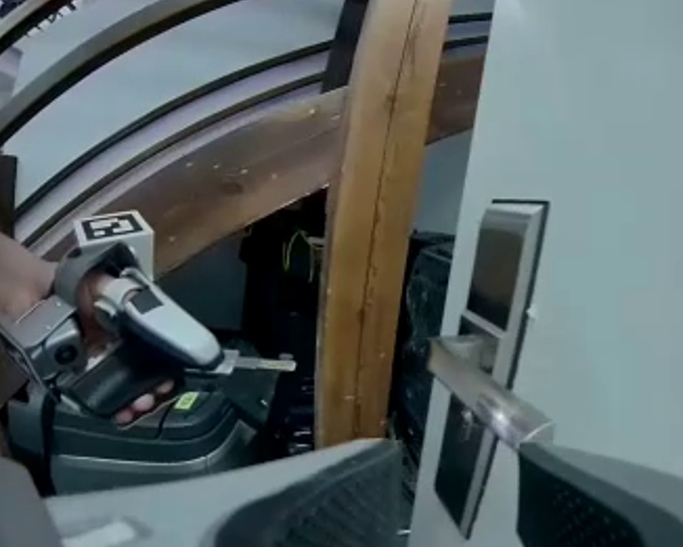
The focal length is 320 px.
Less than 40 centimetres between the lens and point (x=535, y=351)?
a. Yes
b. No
a

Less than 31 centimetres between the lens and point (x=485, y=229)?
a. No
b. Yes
b

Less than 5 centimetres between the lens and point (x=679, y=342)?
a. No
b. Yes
a

